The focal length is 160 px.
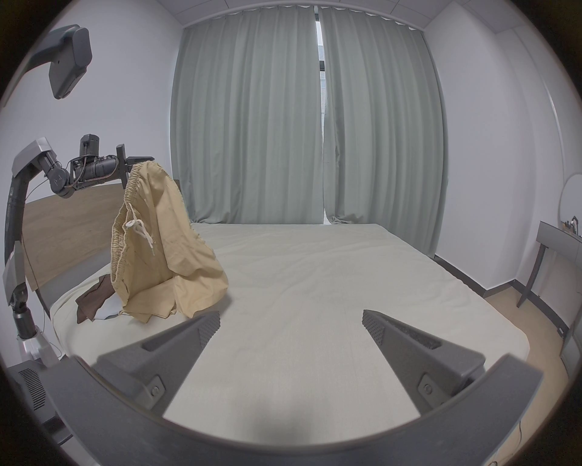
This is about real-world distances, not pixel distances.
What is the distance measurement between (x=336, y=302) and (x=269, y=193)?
1160 mm

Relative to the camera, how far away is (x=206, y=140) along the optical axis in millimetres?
1260

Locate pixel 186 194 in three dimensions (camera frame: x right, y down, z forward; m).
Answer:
(-1.081, -0.406, 1.415)

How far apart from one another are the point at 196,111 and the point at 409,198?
2.244m

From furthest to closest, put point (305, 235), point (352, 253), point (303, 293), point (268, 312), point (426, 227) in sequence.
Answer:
point (426, 227) → point (305, 235) → point (352, 253) → point (303, 293) → point (268, 312)

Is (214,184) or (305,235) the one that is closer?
(305,235)

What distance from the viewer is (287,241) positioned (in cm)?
102.0

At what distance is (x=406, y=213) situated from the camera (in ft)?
4.354

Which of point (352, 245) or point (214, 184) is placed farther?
point (214, 184)

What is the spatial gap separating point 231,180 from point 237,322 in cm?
129.1

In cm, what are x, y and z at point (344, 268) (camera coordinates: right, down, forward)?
(24.2, 15.9, 67.6)

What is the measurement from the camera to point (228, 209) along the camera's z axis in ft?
4.743

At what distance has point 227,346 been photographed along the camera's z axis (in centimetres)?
32.4

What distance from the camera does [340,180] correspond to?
133.9cm

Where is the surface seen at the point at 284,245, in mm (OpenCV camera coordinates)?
(-41, 74, 956)

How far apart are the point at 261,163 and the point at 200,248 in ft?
3.789

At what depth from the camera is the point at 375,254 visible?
810 mm

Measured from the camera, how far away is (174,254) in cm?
36.2

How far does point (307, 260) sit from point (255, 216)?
907 millimetres

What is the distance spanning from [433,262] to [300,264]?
73.2 cm

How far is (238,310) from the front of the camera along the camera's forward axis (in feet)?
1.473

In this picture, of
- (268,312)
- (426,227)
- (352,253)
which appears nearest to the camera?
(268,312)

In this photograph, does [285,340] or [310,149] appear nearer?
[285,340]
